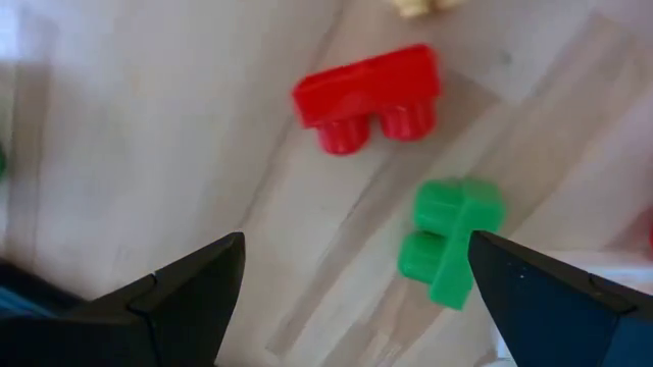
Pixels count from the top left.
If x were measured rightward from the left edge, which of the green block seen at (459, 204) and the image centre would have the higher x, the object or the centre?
the object

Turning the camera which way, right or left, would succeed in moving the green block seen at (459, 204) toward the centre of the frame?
right

